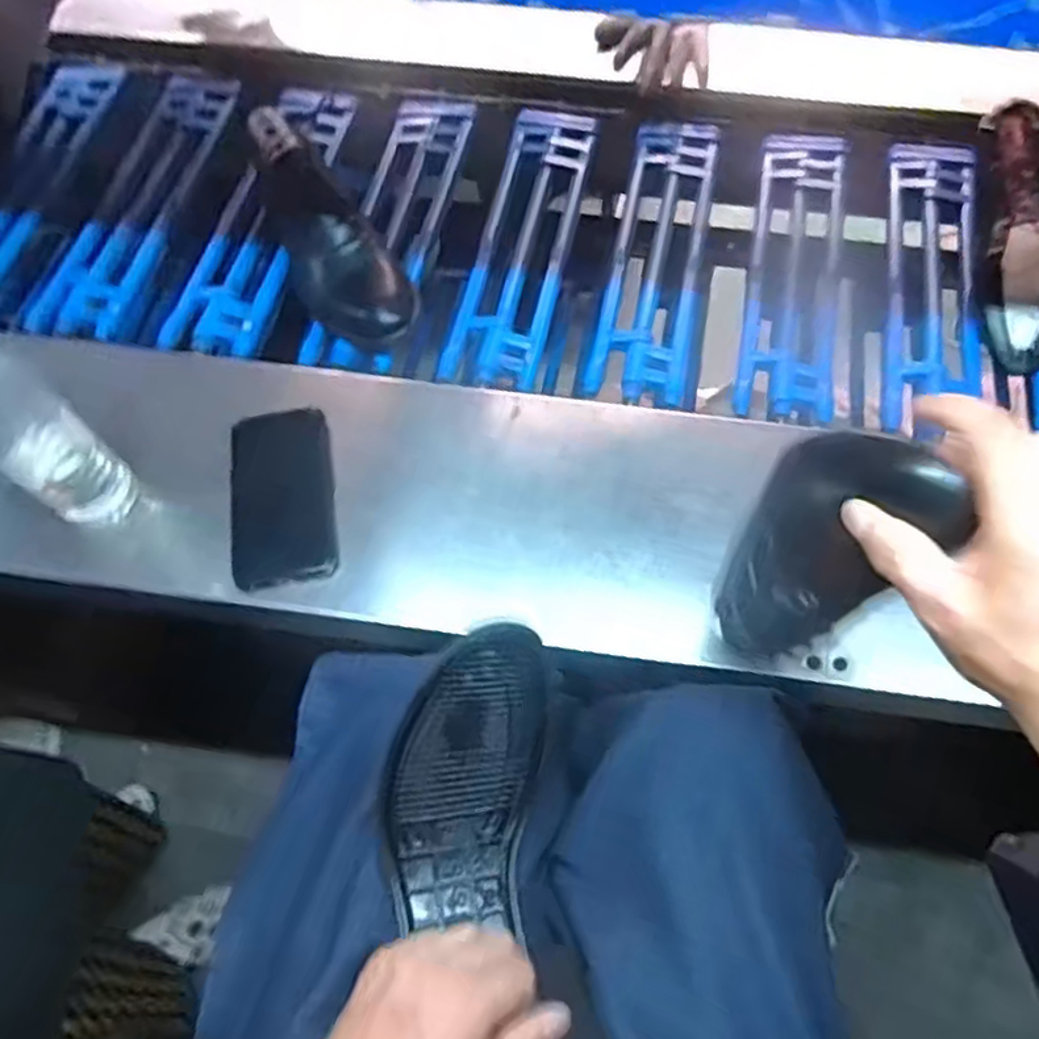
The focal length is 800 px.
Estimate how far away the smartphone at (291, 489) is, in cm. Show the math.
Opposite edges: (276, 412), (285, 586)
Real size parallel to the image plane ≈ 14.3 cm
Apparent size = √((285 - 276)² + (586 - 412)²) = 174 px
Depth = focal length × real size / apparent size = 800 × 14.3 / 174 = 65.7 cm
